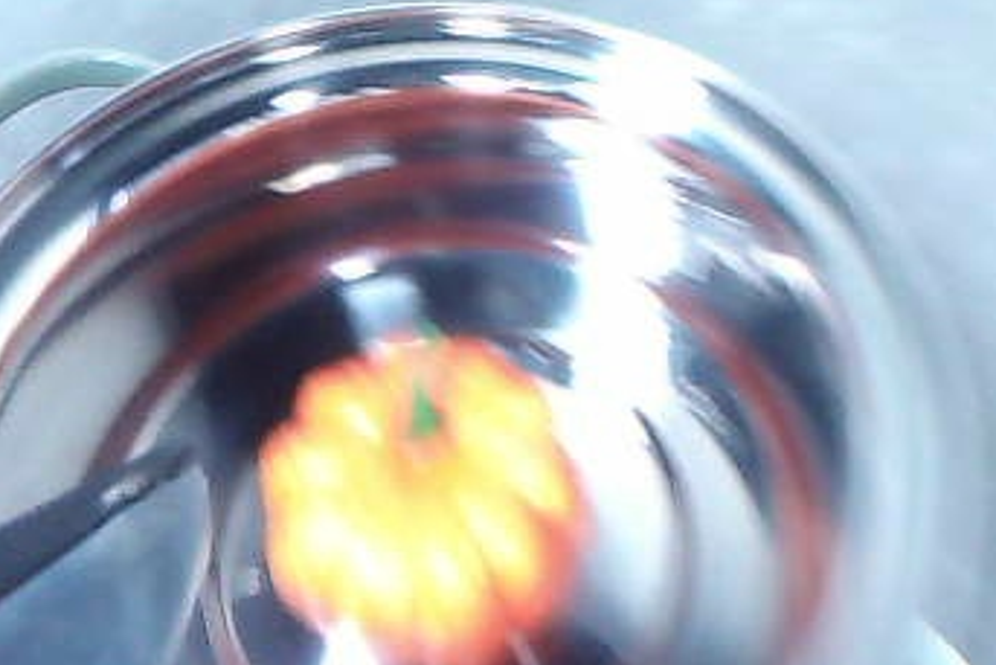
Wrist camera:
What's the orange pumpkin at pixel x=425, y=503's width?
(A) 8.0 centimeters (B) 16.3 centimeters
A
Along the viewing direction, how far away is the pot at pixel x=689, y=259?
(A) 20.0 centimeters (B) 35.6 centimeters
B
How far is the orange pumpkin at pixel x=425, y=503 from where the picture was taken?
(A) 59.9 centimeters (B) 30.6 centimeters
B
